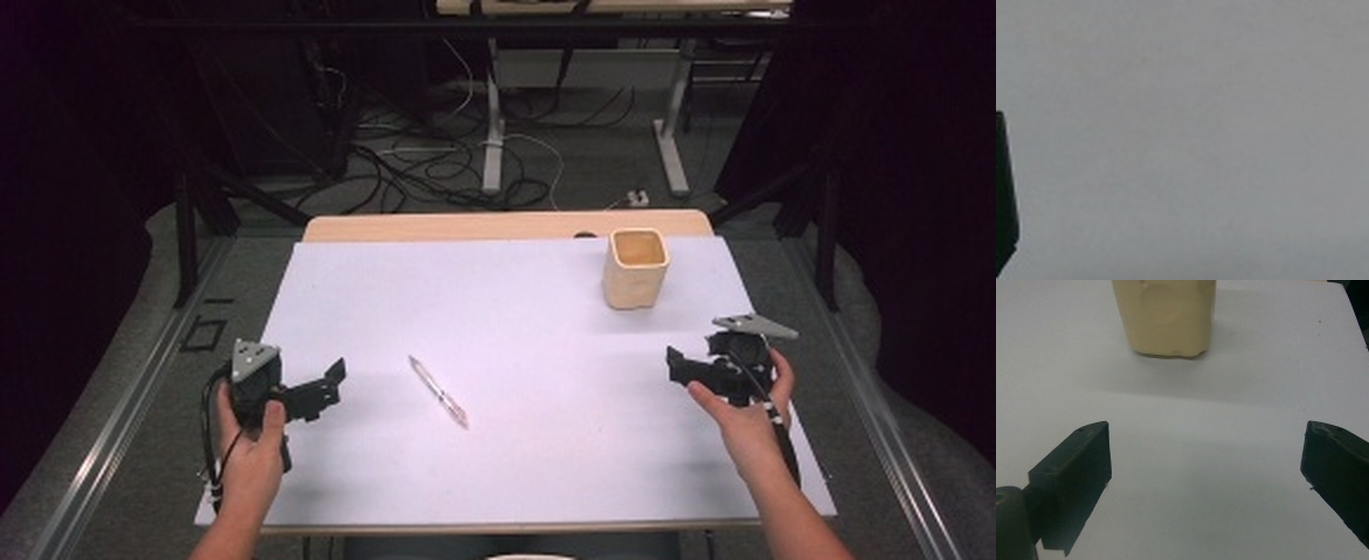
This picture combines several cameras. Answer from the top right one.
closer: pixel (1038, 275) or pixel (1072, 6): Pixel (1038, 275).
pixel (1364, 159) vs pixel (1333, 55) nearer: Pixel (1364, 159).
deeper of pixel (1031, 115) and pixel (1173, 19): Pixel (1173, 19).
